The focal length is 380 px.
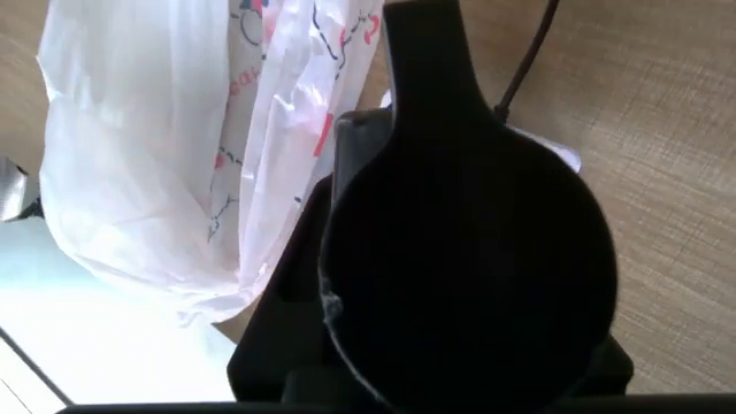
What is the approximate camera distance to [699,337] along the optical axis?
19.0 cm

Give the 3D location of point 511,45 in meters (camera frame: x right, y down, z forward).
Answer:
(0.084, -0.094, 0.219)

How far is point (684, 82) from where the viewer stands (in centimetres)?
18.8

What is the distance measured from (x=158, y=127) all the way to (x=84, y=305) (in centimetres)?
168.5

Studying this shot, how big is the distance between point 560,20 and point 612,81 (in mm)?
45

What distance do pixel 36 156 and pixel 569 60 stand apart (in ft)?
1.737

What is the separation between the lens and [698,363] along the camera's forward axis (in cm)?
19.1

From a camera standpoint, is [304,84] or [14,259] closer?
[304,84]

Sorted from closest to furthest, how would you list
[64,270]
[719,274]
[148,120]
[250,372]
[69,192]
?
[250,372] < [719,274] < [69,192] < [148,120] < [64,270]

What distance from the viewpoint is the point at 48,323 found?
165.0 cm

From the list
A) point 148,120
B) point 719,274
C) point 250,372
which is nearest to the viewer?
point 250,372

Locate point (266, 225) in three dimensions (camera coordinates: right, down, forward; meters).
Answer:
(-0.057, 0.012, 0.210)

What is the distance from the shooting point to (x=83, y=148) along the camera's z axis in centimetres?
26.9

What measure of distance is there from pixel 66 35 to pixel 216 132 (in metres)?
0.127

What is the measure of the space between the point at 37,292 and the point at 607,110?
2.259m

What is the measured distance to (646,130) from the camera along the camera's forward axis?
19.5 cm

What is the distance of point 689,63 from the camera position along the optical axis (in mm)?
187

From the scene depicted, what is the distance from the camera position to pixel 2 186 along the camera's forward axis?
137.9 cm

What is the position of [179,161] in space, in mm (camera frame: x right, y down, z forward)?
(-155, -36, 308)

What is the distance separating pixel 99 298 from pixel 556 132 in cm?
182.7

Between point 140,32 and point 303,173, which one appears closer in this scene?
point 303,173

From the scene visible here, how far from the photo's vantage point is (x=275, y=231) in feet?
0.715

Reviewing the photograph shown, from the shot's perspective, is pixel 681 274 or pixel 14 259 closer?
pixel 681 274
